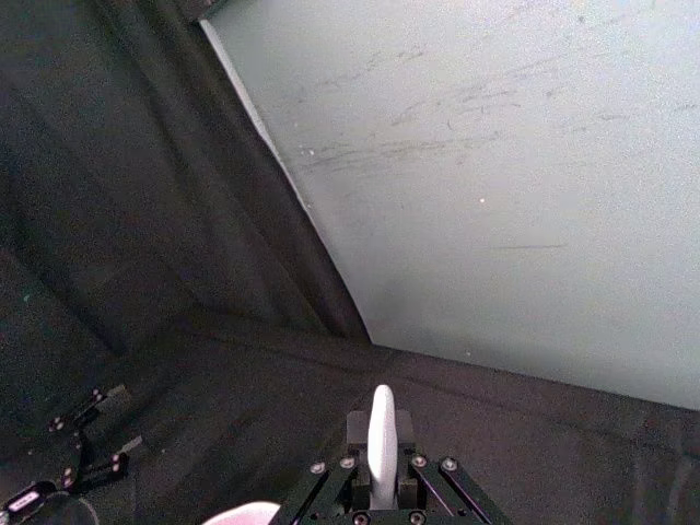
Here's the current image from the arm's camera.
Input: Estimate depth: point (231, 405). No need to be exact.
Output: ~58 centimeters
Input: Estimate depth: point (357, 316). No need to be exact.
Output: ~108 centimeters
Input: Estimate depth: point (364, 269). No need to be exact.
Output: ~97 centimeters
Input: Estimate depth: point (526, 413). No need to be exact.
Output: ~38 centimeters
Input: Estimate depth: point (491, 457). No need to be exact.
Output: ~36 centimeters
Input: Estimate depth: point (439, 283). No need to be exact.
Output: ~86 centimeters
